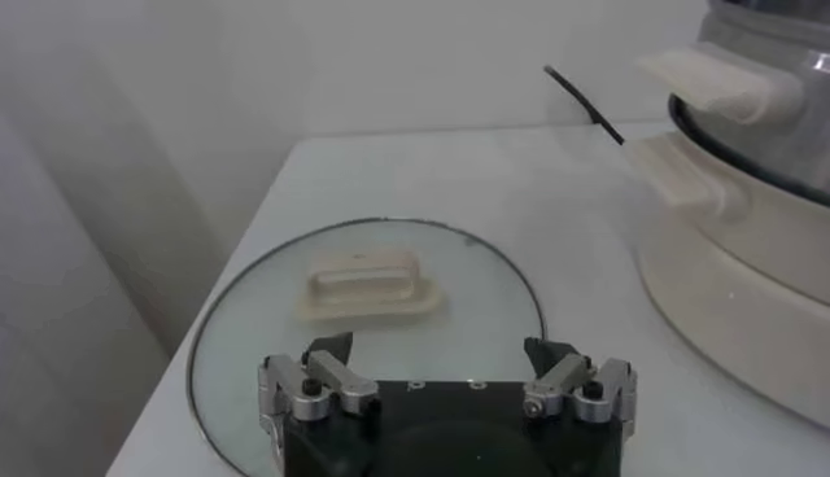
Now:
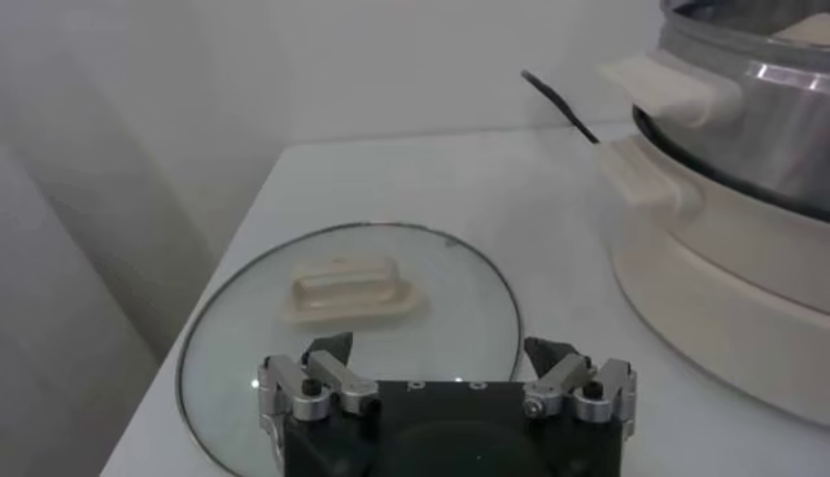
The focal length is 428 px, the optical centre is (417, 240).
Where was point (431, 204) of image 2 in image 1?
[448, 200]
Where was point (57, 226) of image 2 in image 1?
[68, 214]
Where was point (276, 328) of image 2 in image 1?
[290, 324]
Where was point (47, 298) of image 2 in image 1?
[56, 287]
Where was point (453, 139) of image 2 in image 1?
[470, 135]
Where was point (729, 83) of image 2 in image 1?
[786, 76]
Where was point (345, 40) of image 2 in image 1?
[363, 32]
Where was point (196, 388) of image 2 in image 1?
[207, 384]
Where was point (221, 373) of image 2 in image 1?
[233, 370]
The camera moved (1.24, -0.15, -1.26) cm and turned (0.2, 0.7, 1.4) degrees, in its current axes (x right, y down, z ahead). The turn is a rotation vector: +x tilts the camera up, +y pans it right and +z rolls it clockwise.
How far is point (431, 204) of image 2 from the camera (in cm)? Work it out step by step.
In image 1: (448, 200)
Lens distortion: small
With the camera's turn undone = (448, 200) rotated by (-0.2, -0.7, -1.4) degrees = (442, 201)
Disparity in x = 442 - 431 = 11 px
Pixels from centre = 442 - 417 = 25 px
Depth = (focal length · move right - pixels from centre · move ahead) / disparity = (428 · 1.24 - 25 · (-1.26)) / 11 = (530.72 - (-31.5)) / 11 = 562.22 / 11 = 51.1 cm
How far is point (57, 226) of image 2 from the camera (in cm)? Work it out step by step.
In image 1: (68, 214)
Lens distortion: small
With the camera's turn undone = (68, 214) rotated by (-0.2, -0.7, -1.4) degrees = (59, 224)
Disparity in x = 59 - 57 = 2 px, too small to triangulate
Depth by eye ≈ 55.8 cm
